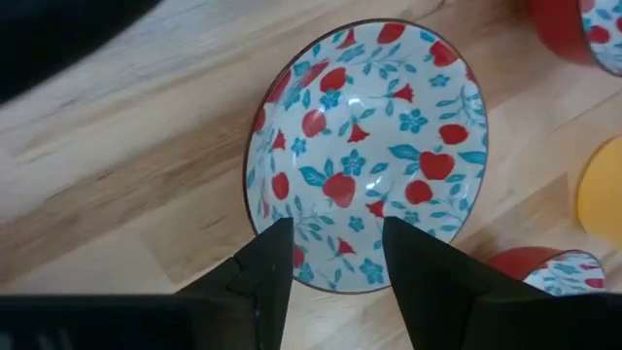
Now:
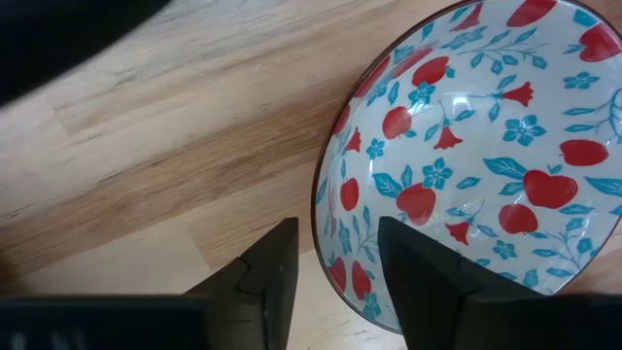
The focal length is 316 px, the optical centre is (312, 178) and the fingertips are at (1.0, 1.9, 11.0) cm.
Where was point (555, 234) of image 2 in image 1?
[444, 199]
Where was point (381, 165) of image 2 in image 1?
[306, 160]
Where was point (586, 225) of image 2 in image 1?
[462, 188]
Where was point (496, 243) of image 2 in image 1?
[405, 214]
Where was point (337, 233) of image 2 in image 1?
[271, 217]
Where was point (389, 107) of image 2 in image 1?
[305, 110]
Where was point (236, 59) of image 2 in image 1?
[172, 79]
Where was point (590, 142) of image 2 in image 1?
[456, 125]
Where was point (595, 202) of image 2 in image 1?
[466, 170]
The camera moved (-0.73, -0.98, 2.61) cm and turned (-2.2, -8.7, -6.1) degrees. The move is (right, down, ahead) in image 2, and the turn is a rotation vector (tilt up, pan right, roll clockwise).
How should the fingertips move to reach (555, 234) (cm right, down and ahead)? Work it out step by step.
In image 1: (444, 199)
Lens distortion: small
With the camera's turn undone = (444, 199) rotated by (2.2, 8.7, 6.1) degrees = (501, 206)
Parallax in x = 501 - 555 = -54 px
Pixels from centre = 501 - 312 = 189 px
Depth = (focal length * move right - pixels from centre * move ahead) / parallax = (316 * (-0.73) - 189 * 2.61) / (-54) = (-230.68 - 493.29) / (-54) = -723.97 / (-54) = 13.4 cm
Right of the camera = (x - centre x) * depth / focal length = (555 - 312) * 13.4 / 316 = 10.3 cm
Down from the camera = (y - centre y) * depth / focal length = (234 - 178) * 13.4 / 316 = 2.4 cm
Offset = (right, down, depth) - fingertips = (10.3, 2.4, 13.4) - (1.0, 1.9, 11.0) = (9.3, 0.5, 2.4) cm
Between the fingers? no
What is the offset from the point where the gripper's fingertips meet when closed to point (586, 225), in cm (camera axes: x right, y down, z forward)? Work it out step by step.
In image 1: (462, 188)
Lens distortion: small
With the camera's turn undone = (462, 188) rotated by (2.2, 8.7, 6.1) degrees = (524, 196)
Parallax in x = 524 - 586 = -62 px
Pixels from centre = 524 - 312 = 212 px
Depth = (focal length * move right - pixels from centre * move ahead) / parallax = (316 * (-0.73) - 212 * 2.61) / (-62) = (-230.68 - 553.32) / (-62) = -784 / (-62) = 12.6 cm
Right of the camera: about 11.1 cm
Down from the camera: about 1.9 cm
Offset = (right, down, depth) - fingertips = (11.1, 1.9, 12.6) - (1.0, 1.9, 11.0) = (10.1, 0.0, 1.6) cm
Between the fingers? no
